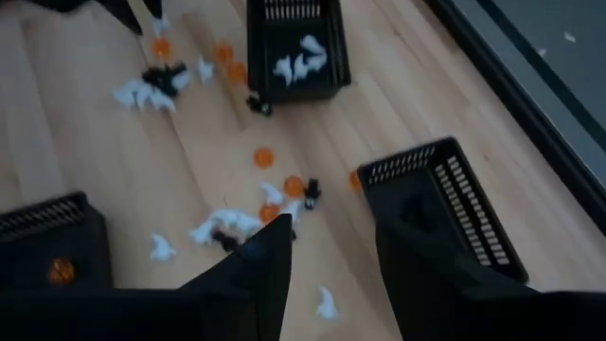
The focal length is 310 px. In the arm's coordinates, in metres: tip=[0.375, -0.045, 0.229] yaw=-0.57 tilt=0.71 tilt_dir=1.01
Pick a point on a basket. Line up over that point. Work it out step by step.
Basket: pixel (421, 188)
Going straight down, the gripper lands at: (319, 263)
Error right in the picture ≈ 0.120 m
Error up in the picture ≈ 0.084 m
Picture right, in the arm's axes = (cos(yaw), sin(yaw)) = (cos(-0.57), sin(-0.57)) = (0.842, -0.540)
Picture up, in the arm's axes = (-sin(yaw), cos(yaw)) = (0.540, 0.842)
Move = error right × picture right + error up × picture up = 0.120 × (0.842, -0.540) + 0.084 × (0.540, 0.842) = (0.146, 0.006) m
Goal = tip + move = (0.375, -0.045) + (0.146, 0.006) = (0.521, -0.039) m
Length of the move = √(0.146² + 0.006²) = 0.146 m
Lined up before the move (within 0.02 m)? 0.146 ≥ 0.02, so no
